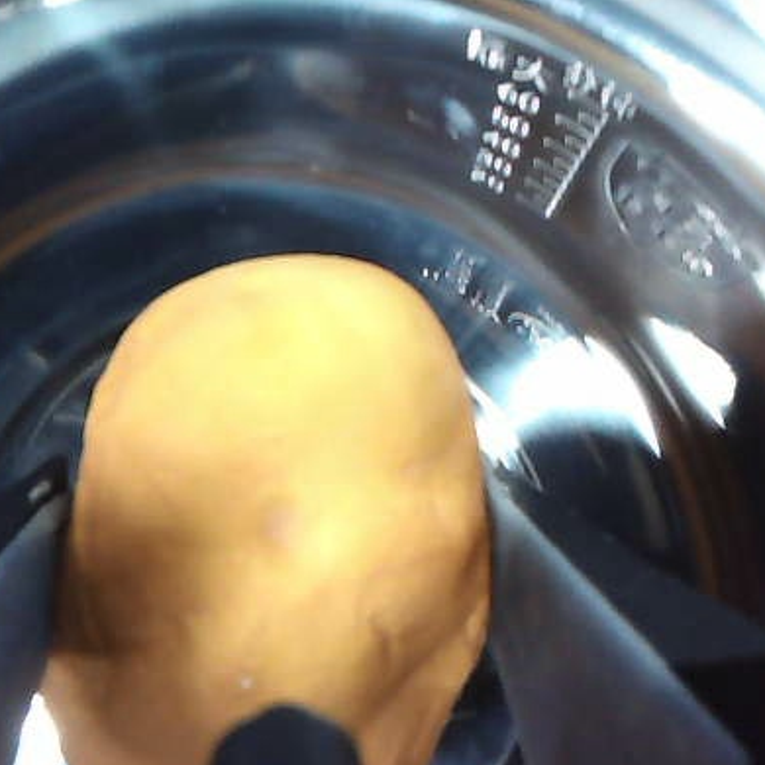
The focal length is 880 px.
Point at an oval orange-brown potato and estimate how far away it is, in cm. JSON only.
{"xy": [277, 546], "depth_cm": 9.1}
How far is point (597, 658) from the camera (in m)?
0.091
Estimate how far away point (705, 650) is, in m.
0.081
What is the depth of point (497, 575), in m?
0.116
